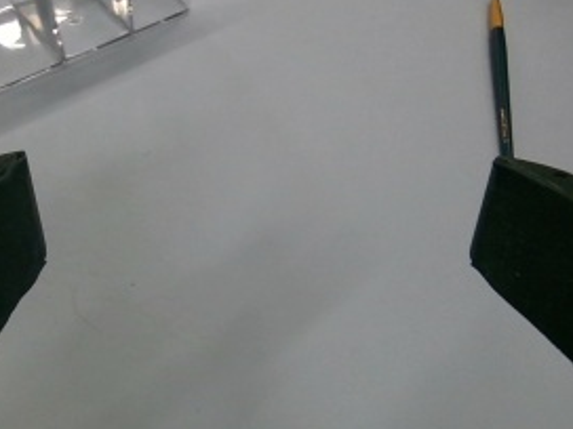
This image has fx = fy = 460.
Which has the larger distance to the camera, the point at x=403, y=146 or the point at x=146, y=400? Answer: the point at x=403, y=146
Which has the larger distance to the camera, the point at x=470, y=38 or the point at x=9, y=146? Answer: the point at x=470, y=38
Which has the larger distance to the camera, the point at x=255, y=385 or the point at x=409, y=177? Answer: the point at x=409, y=177
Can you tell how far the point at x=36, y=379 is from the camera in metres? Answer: about 0.148 meters
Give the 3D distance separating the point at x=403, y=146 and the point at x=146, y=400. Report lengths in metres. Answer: about 0.171 meters
